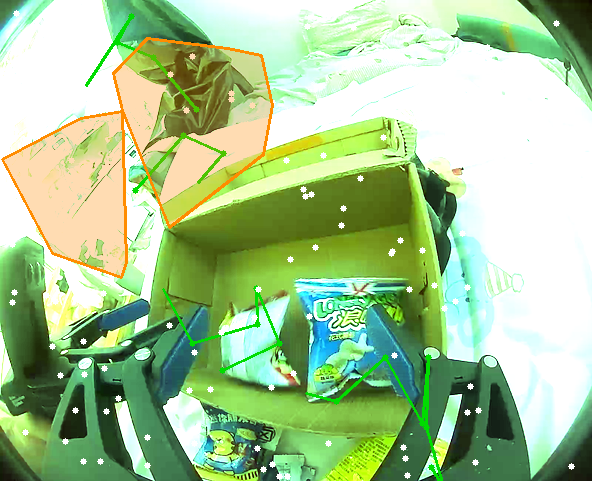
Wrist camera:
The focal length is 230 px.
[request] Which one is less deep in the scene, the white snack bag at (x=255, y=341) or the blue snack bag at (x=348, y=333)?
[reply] the blue snack bag
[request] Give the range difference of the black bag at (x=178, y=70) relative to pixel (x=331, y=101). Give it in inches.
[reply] about 4.3 in
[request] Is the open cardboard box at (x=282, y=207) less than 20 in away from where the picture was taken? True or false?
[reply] true
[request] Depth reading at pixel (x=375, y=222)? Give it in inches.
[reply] about 8.9 in
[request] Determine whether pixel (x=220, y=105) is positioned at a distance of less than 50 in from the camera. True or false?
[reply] true
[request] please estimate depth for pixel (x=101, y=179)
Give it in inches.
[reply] about 74.8 in
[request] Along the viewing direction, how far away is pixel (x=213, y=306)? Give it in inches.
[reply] about 12.1 in
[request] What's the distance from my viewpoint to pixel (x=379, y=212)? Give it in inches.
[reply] about 8.1 in
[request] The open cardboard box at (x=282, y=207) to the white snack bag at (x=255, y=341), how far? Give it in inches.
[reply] about 5.1 in
